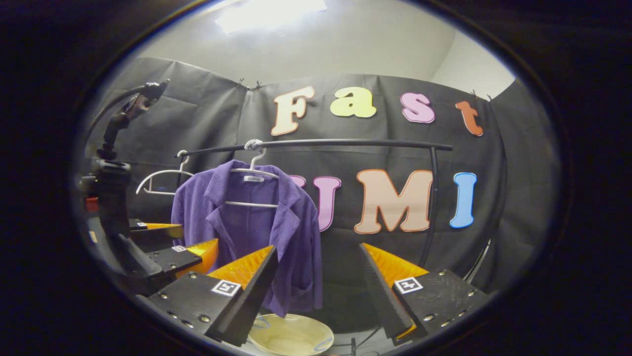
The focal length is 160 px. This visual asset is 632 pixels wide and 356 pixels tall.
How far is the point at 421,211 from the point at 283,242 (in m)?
0.575

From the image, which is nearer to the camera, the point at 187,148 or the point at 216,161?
the point at 187,148

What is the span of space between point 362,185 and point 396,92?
25.55 inches

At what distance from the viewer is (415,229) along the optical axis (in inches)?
22.32

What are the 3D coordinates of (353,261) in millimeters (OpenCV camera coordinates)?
(165, 410, 625)

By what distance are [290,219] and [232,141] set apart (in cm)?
73.3

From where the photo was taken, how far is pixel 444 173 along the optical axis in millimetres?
550

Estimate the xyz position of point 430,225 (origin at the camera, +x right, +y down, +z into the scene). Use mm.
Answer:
(267, 117, 290)

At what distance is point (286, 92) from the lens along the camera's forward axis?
2.862 feet

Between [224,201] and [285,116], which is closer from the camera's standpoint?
[224,201]

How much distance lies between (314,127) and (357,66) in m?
0.643

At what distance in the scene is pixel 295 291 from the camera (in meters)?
0.419

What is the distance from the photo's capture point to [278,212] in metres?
0.379

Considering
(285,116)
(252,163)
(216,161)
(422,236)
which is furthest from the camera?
(285,116)

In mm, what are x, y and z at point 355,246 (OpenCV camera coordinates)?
(173, 326, 638)

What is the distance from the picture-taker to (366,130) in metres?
0.690

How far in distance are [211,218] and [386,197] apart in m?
0.617

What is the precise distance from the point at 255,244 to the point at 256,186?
17.6cm

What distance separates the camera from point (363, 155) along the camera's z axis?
26.53 inches

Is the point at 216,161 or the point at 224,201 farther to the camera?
the point at 216,161

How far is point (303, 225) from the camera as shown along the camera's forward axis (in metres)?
0.448

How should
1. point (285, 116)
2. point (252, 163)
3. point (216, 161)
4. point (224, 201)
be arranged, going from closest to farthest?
point (224, 201), point (252, 163), point (216, 161), point (285, 116)

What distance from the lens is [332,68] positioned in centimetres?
82.7
